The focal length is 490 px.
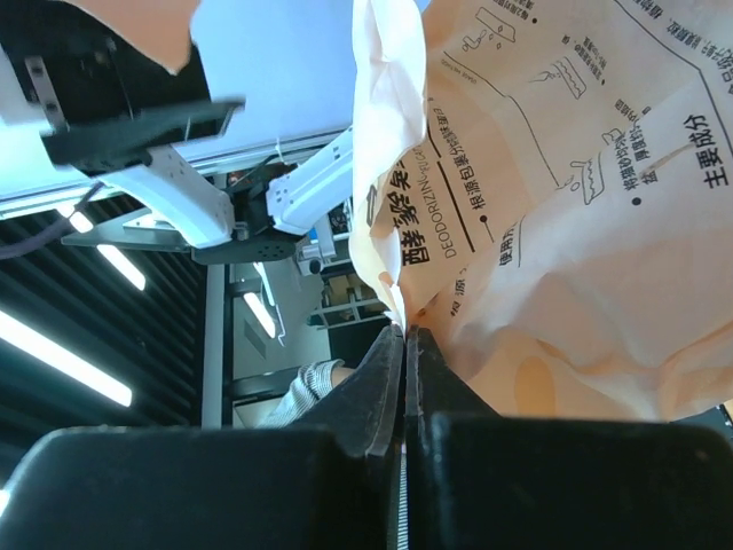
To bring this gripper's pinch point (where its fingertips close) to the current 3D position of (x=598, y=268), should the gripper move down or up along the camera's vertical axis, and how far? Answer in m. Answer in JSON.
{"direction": "up", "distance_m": 0.019}

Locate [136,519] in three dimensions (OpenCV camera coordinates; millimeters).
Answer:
(-14, 15, 32)

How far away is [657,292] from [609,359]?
0.082 ft

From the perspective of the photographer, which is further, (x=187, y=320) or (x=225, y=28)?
(x=187, y=320)

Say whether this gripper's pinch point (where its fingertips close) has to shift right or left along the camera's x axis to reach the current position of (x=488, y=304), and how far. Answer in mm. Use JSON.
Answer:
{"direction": "right", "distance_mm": 30}

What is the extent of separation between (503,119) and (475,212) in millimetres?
42

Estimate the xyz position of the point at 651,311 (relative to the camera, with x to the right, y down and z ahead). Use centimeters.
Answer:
(8.7, 1.1, 14.4)

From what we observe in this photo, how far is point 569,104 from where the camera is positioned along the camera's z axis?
168 millimetres

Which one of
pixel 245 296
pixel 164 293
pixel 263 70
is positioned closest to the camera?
pixel 263 70

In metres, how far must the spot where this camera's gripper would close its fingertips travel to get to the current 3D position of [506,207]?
0.06

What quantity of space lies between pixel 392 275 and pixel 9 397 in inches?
118.22

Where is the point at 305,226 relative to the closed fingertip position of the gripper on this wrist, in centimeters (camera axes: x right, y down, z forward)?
(-8.1, -7.8, 47.4)

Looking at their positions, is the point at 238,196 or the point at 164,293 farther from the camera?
the point at 164,293

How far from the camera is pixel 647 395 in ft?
0.48

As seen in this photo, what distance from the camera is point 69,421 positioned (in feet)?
9.32

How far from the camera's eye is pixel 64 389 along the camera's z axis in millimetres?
2829

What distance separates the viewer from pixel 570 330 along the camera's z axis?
143 mm

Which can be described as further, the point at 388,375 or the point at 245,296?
the point at 245,296

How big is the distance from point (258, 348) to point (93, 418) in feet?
5.98

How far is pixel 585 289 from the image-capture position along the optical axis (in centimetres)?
14.3

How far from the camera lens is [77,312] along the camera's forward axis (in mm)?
3041

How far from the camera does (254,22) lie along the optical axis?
725mm

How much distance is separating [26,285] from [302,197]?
9.127ft

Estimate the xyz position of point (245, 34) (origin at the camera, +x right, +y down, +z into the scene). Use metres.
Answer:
(-0.178, -0.356, 0.738)

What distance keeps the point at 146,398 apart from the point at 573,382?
3746 millimetres

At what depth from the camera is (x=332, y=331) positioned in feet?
15.94

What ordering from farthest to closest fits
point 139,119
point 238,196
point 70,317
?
point 70,317, point 238,196, point 139,119
